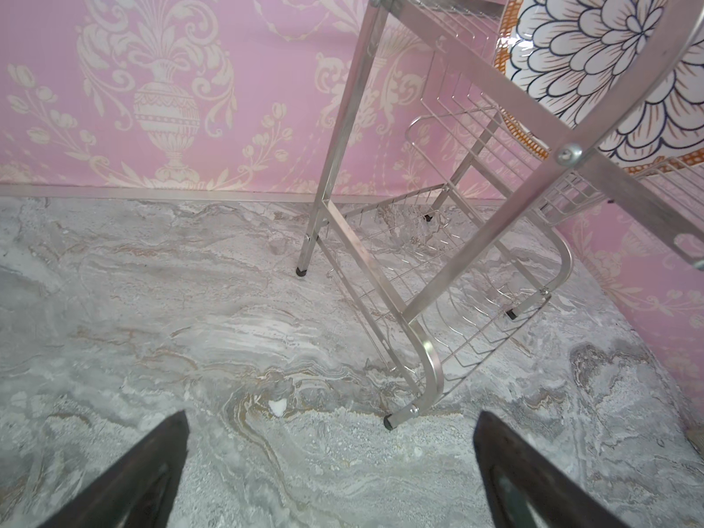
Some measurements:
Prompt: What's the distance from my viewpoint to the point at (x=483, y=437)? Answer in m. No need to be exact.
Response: 0.09 meters.

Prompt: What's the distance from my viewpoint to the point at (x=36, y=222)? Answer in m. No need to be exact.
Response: 0.36 meters.

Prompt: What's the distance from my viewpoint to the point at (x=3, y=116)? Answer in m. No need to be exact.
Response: 0.33 meters.

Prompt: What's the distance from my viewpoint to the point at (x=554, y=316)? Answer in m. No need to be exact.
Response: 0.59 meters.

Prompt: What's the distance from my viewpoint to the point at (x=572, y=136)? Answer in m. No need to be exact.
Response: 0.15 meters.

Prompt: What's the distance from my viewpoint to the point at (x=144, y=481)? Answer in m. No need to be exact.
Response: 0.07 meters.

